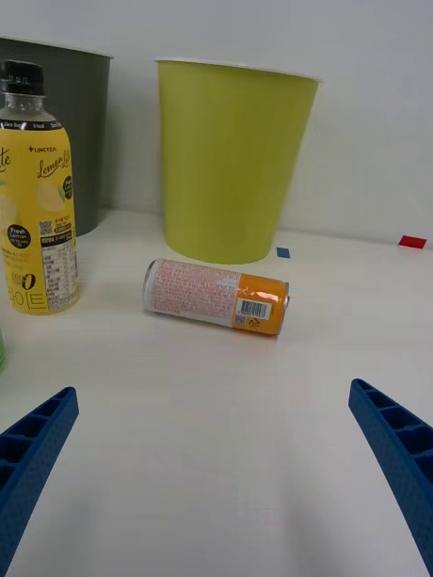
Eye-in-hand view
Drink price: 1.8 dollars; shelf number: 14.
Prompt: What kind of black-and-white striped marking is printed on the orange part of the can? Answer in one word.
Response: Barcode

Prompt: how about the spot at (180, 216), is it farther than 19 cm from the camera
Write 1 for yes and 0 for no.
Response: 1

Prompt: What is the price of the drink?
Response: The drink costs 1.8 dollars.

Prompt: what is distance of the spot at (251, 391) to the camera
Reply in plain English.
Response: Relative to the camera, the spot at (251, 391) sits at a depth of 29 cm.

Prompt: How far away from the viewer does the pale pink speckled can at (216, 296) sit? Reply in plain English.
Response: The depth at the pale pink speckled can at (216, 296) is 34 cm.

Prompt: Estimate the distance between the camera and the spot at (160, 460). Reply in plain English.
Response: The spot at (160, 460) has a depth from the camera of 23 cm.

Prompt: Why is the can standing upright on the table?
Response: The can isn't upright; it is lying on its side.

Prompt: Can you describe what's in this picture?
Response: A can lies on a white surface in front of a yellow-green bin, with a yellow lemon drink bottle and a dark grey bin to the left and blue gripper fingers at the lower edges.

